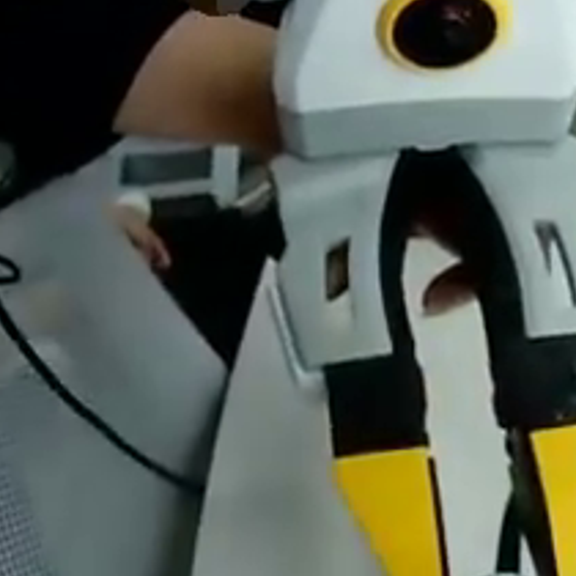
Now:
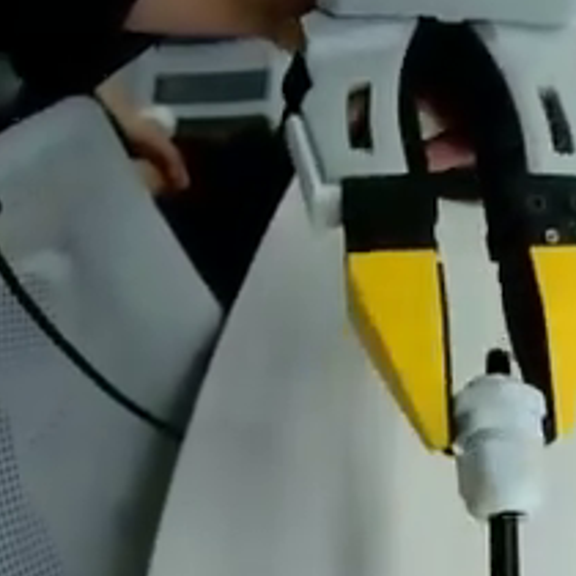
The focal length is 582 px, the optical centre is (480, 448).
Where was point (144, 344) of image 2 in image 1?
[154, 403]
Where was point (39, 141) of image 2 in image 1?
[28, 218]
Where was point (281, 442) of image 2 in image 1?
[302, 491]
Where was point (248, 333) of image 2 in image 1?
[254, 391]
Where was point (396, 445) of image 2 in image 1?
hidden
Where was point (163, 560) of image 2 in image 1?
out of view
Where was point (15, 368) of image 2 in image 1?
[29, 442]
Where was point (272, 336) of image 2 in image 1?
[278, 390]
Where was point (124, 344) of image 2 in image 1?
[134, 412]
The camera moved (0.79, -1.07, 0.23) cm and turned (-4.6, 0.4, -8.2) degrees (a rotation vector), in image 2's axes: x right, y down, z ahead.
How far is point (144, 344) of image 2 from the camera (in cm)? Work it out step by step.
Same point in image 1: (154, 403)
Lens distortion: too large to triangulate
Estimated depth ≈ 26.1 cm
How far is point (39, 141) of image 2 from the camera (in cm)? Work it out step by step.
Same point in image 1: (28, 218)
Lens distortion: too large to triangulate
Estimated depth ≈ 18.2 cm
